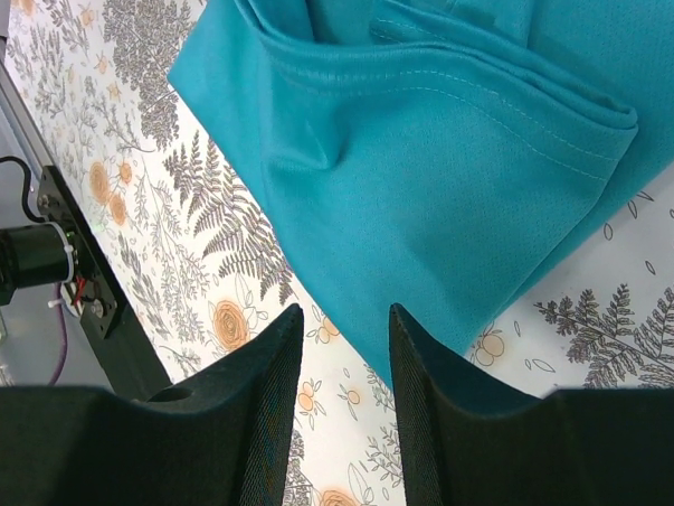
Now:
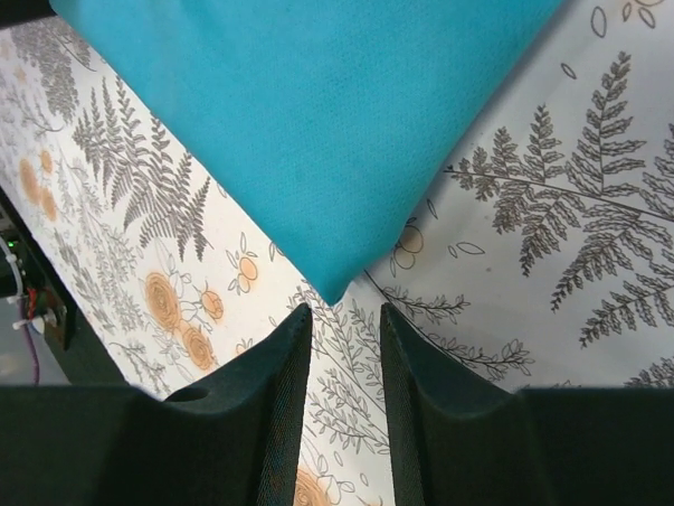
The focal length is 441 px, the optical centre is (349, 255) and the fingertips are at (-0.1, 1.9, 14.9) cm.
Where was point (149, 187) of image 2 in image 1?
[240, 230]
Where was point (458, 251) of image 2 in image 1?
[533, 365]
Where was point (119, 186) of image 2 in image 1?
[206, 219]
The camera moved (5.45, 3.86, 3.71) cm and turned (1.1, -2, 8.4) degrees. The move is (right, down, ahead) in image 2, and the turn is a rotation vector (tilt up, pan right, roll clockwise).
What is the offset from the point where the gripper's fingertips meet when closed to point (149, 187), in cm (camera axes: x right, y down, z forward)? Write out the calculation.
Match in image 1: (240, 230)
Lens distortion: small
Without the rotation = (240, 230) rotated by (-1.1, 2, -8.4) degrees = (254, 254)
Parallax in x = 254 - 149 = 105 px
Pixels from centre = 254 - 349 = -95 px
Depth = (focal length * move right - pixels from centre * move ahead) / parallax = (441 * 5.45 - (-95) * 3.71) / 105 = (2403.45 - (-352.45)) / 105 = 2755.9 / 105 = 26.2 cm
Right of the camera = (x - centre x) * depth / focal length = (149 - 349) * 26.2 / 441 = -11.9 cm
Down from the camera = (y - centre y) * depth / focal length = (187 - 255) * 26.2 / 441 = -4.0 cm
Offset = (right, down, depth) - fingertips = (-11.9, -4.0, 26.2) - (-0.1, 1.9, 14.9) = (-11.8, -5.9, 11.3) cm
Between the fingers? no
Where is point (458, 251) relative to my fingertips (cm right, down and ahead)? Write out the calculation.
Match in image 1: (533, 365)
Lens distortion: small
Without the rotation = (533, 365) rotated by (-1.1, 2, -8.4) degrees = (567, 346)
Parallax in x = 567 - 458 = 109 px
Pixels from centre = 567 - 349 = 218 px
Depth = (focal length * move right - pixels from centre * move ahead) / parallax = (441 * 5.45 - 218 * 3.71) / 109 = (2403.45 - 808.78) / 109 = 1594.67 / 109 = 14.6 cm
Right of the camera = (x - centre x) * depth / focal length = (458 - 349) * 14.6 / 441 = 3.6 cm
Down from the camera = (y - centre y) * depth / focal length = (251 - 255) * 14.6 / 441 = -0.1 cm
Offset = (right, down, depth) - fingertips = (3.6, -0.1, 14.6) - (-0.1, 1.9, 14.9) = (3.7, -2.0, -0.3) cm
Between the fingers? maybe
